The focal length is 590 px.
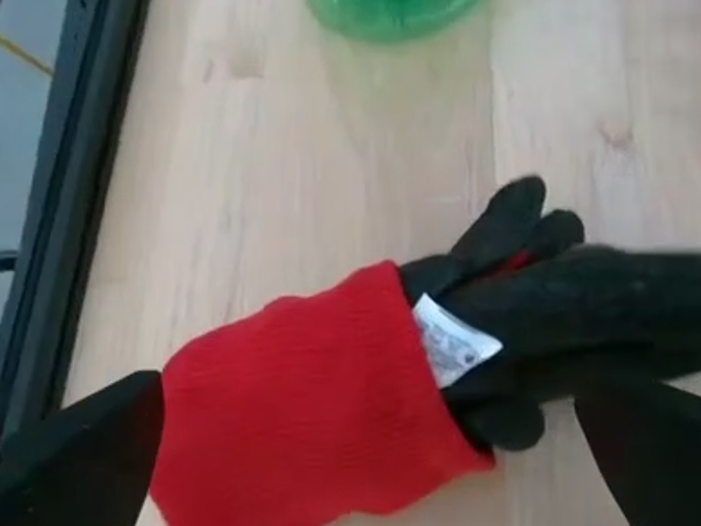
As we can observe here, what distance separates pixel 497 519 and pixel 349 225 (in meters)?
0.106

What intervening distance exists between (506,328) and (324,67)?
148mm

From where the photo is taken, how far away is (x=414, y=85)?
0.227 m

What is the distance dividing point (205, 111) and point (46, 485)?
19.8 centimetres

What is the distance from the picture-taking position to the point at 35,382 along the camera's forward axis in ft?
0.644

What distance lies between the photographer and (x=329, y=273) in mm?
204

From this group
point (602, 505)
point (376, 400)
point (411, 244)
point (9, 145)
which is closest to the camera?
point (376, 400)

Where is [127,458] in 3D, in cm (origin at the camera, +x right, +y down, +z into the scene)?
(-3.5, 3.0, 8.7)

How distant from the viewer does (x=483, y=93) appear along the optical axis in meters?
0.221

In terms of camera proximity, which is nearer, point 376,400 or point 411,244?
point 376,400

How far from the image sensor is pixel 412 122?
22.1 centimetres

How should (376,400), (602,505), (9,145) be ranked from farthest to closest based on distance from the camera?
(9,145) → (602,505) → (376,400)

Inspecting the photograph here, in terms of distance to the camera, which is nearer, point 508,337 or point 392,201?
point 508,337

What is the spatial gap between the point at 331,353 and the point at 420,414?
2.4 centimetres

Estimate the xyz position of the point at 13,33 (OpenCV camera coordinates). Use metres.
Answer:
(-0.967, -0.659, 1.626)

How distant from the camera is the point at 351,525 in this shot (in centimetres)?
17.2

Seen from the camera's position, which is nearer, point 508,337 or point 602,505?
point 508,337

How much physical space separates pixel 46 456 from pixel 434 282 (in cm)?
9.4

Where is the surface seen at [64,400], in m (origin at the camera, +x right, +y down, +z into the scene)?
(-0.104, 0.050, 0.203)

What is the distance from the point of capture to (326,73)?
0.237 metres

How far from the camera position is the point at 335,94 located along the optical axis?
0.761 ft

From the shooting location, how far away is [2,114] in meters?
1.494

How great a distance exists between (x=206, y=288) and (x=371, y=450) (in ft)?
0.331
